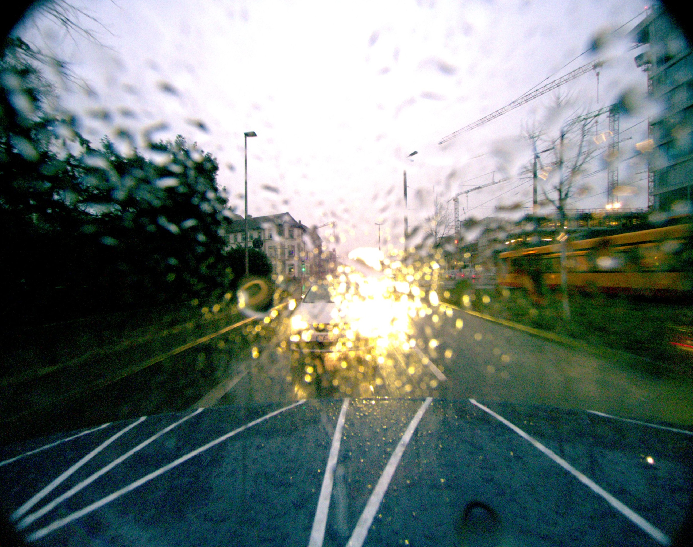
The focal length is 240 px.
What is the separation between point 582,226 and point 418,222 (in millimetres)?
86128

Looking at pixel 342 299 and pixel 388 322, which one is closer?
pixel 342 299

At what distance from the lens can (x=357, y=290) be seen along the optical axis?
5.93 m

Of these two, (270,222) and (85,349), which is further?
(270,222)

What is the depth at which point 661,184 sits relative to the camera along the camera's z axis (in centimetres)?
3087

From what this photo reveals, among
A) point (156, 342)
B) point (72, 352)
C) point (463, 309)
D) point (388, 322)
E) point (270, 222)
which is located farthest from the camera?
point (270, 222)

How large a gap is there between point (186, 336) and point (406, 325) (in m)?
6.45

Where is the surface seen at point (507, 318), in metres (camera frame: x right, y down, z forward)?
(5.18, 1.37, 7.90)

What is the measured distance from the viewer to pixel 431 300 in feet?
44.1

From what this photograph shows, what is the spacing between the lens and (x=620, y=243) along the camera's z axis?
11.0 metres

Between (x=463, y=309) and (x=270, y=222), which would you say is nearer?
(x=463, y=309)

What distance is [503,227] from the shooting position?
75.0 m

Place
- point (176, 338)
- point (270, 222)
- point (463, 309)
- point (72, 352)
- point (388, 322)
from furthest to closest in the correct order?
point (270, 222) → point (463, 309) → point (388, 322) → point (176, 338) → point (72, 352)

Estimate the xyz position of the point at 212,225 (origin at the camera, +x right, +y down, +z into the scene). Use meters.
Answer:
(-6.61, -2.48, 11.91)

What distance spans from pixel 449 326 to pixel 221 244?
10.2 meters

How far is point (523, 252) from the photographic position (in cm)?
1726

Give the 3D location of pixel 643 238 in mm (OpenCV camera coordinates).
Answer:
(12223, -1554, 10050)

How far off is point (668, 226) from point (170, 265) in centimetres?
1978

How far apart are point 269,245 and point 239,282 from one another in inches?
1583

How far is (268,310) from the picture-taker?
39.0 feet

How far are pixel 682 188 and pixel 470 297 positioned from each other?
37636 mm

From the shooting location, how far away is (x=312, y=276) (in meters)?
71.2

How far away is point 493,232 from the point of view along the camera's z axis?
78.4 meters
